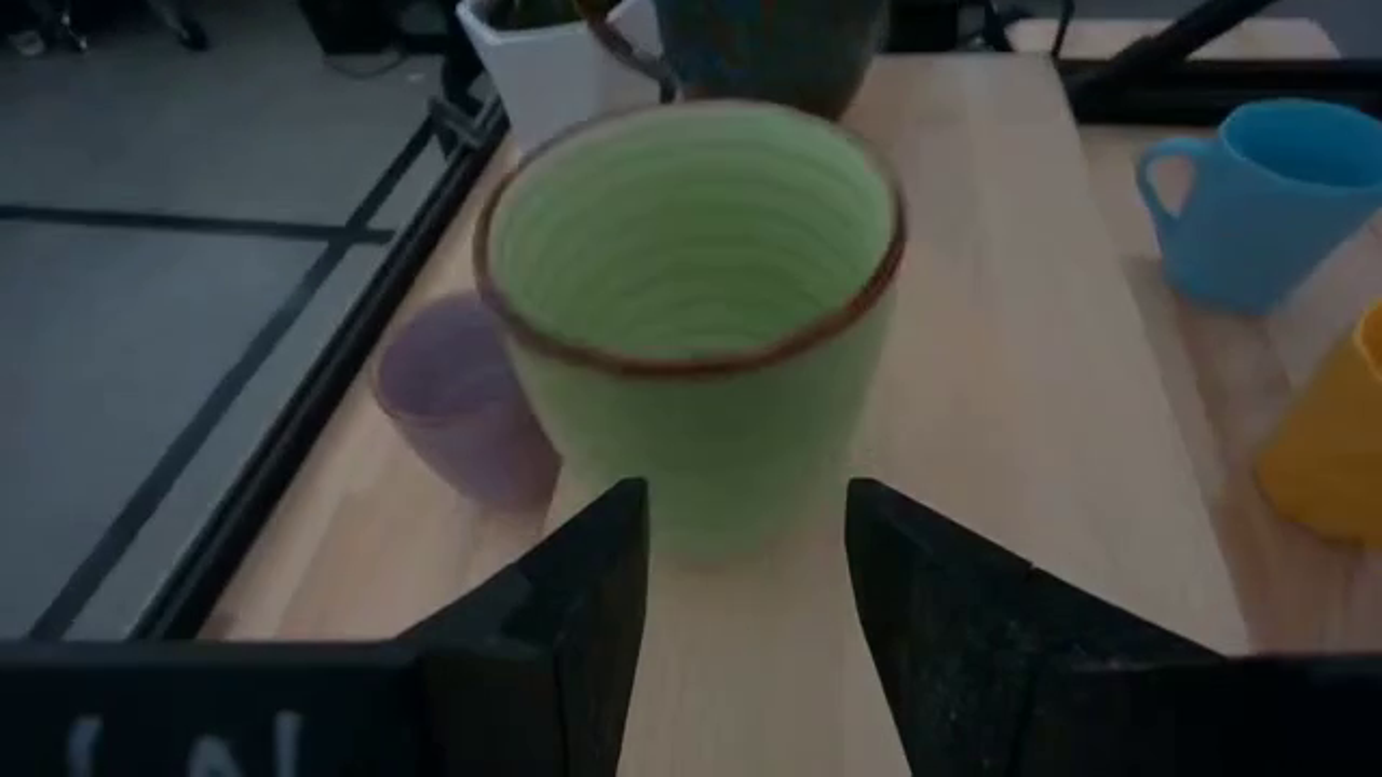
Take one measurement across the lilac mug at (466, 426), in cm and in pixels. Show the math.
Real span ≈ 10.8 cm
Endpoints: (414, 317), (505, 509)
Span in the image = √((505 − 414)² + (509 − 317)²) = 212 px
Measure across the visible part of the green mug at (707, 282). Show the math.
Real span ≈ 10.0 cm
Endpoints: (631, 115), (803, 492)
Span in the image = √((803 − 631)² + (492 − 115)²) = 414 px
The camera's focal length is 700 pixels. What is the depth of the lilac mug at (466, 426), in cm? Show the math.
Depth = focal length × real span ÷ span in the image = 700 × 10.8 ÷ 212 = 35.7 cm
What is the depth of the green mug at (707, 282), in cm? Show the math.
Depth = focal length × real span ÷ span in the image = 700 × 10.0 ÷ 414 = 16.9 cm
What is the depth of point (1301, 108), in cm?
40.0
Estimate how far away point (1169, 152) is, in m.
0.417
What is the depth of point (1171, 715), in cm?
4.5
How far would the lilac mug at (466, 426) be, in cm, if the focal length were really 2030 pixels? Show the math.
Depth = focal length × real span ÷ span in the image = 2030 × 10.8 ÷ 212 = 103.4 cm
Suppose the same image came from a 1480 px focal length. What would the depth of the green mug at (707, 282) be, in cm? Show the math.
Depth = focal length × real span ÷ span in the image = 1480 × 10.0 ÷ 414 = 35.7 cm
